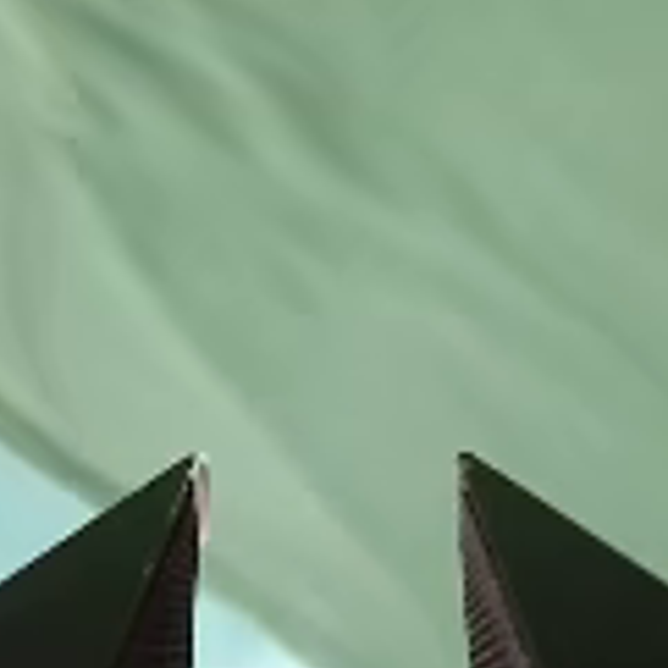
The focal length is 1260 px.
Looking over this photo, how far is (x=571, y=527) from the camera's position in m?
0.141

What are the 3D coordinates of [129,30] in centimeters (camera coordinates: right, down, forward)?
(-5.9, -8.8, 36.2)

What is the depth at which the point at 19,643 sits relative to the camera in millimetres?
112

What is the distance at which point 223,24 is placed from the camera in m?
0.350

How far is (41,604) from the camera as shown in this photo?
4.74 inches

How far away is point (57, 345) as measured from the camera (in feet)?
1.361

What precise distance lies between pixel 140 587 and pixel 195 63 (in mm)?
250

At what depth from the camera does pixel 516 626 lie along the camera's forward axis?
0.132 m

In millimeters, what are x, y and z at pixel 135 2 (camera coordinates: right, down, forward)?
(-57, -95, 358)

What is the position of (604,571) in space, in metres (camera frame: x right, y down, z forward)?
(0.027, 0.024, 0.128)

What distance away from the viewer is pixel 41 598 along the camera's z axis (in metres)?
0.122

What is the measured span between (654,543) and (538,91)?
0.125 metres

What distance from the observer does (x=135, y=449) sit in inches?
16.43

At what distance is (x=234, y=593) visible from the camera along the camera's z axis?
16.45 inches
